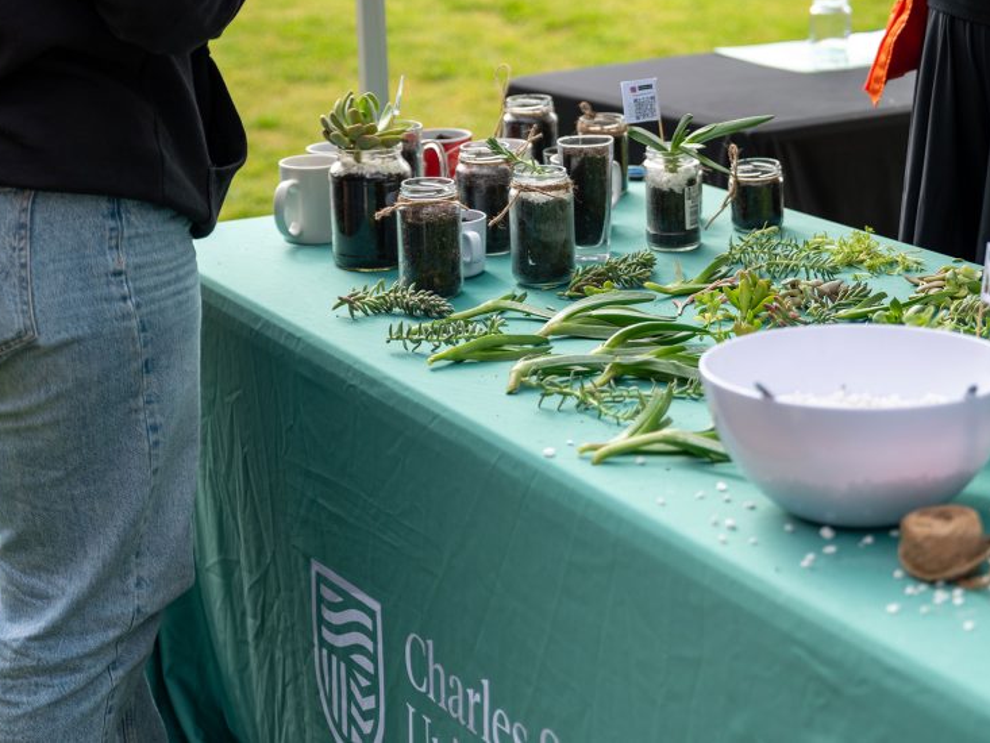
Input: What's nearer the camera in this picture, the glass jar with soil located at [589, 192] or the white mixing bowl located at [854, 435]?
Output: white mixing bowl
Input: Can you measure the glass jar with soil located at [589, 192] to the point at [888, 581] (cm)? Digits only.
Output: 95.0
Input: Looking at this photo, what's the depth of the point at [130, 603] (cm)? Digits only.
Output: 243.8
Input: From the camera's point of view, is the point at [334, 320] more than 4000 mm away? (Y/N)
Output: N.
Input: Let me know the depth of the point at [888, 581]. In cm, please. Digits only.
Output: 202.3
